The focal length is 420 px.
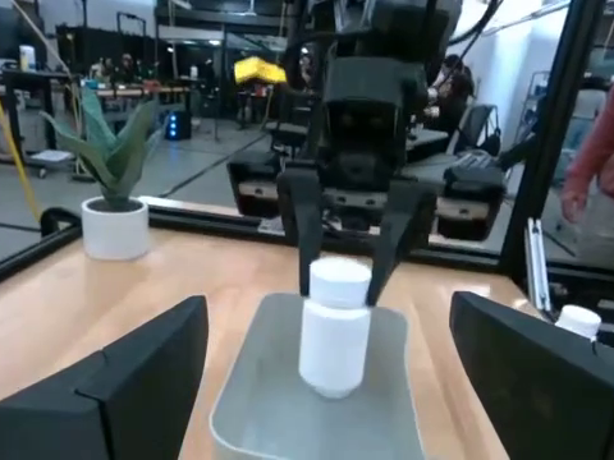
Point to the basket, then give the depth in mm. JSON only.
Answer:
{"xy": [261, 396], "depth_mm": 379}

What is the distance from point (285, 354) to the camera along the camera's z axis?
1.386 feet

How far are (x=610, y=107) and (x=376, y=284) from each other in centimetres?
154.1

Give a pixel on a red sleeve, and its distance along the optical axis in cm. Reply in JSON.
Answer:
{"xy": [613, 124], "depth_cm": 137.0}

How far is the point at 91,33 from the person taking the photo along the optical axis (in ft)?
14.179

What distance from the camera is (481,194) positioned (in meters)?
0.264

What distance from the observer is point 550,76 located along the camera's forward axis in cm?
64.5

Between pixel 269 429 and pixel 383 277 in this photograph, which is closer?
pixel 383 277

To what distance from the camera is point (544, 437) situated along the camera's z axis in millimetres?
75

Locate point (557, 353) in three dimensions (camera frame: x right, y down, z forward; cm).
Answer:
(4.2, 2.1, 7.1)

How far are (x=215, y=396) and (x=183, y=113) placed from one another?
5.154 metres

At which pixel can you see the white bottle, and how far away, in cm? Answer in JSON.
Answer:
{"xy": [335, 323], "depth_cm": 22.9}

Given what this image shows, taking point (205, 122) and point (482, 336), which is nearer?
point (482, 336)

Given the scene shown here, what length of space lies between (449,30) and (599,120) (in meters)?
1.453

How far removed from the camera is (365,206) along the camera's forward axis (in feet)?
0.947

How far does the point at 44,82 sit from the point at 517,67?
443.3 cm

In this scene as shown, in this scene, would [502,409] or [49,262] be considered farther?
[49,262]

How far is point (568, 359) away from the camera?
6.9cm

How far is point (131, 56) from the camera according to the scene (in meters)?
4.644

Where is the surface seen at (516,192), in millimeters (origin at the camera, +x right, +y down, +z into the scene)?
(361, -65, 730)
